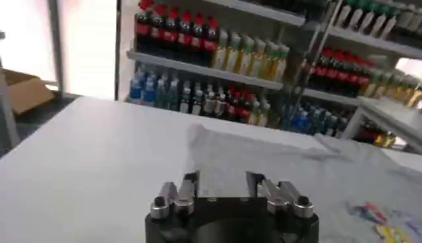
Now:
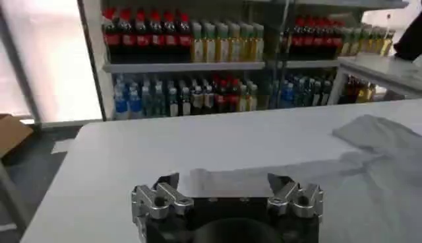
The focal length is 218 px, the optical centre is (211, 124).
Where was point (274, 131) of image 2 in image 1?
[258, 146]
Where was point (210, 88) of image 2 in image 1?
[223, 96]
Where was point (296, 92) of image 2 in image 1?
[309, 122]
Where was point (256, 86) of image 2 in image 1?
[269, 106]
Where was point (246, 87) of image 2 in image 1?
[259, 104]
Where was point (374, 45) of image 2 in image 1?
[403, 93]
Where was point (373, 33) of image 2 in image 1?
[404, 81]
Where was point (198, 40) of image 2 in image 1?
[221, 48]
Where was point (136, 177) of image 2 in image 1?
[105, 151]
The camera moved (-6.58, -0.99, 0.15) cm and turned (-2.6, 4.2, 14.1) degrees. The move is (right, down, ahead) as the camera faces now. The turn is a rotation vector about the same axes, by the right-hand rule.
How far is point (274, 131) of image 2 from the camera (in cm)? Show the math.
In image 1: (258, 146)
Lens distortion: small
With the camera's turn undone = (258, 146) rotated by (2.6, -4.2, -14.1) degrees = (244, 126)
Disparity in x = 244 - 274 = -30 px
Pixels from centre = 244 - 211 = 33 px
Depth = (focal length * move right - pixels from centre * move ahead) / disparity = (218 * (-6.58) - 33 * 0.15) / (-30) = (-1434.44 - 4.95) / (-30) = -1439.39 / (-30) = 48.0 cm
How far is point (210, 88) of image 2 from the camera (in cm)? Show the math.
In image 1: (223, 96)
Lens distortion: small
With the camera's turn undone = (223, 96) rotated by (2.6, -4.2, -14.1) degrees = (199, 86)
Disparity in x = 199 - 210 = -11 px
Pixels from centre = 199 - 211 = -12 px
Depth = (focal length * move right - pixels from centre * move ahead) / disparity = (218 * (-6.58) - (-12) * 0.15) / (-11) = (-1434.44 - (-1.8)) / (-11) = -1432.64 / (-11) = 130.2 cm
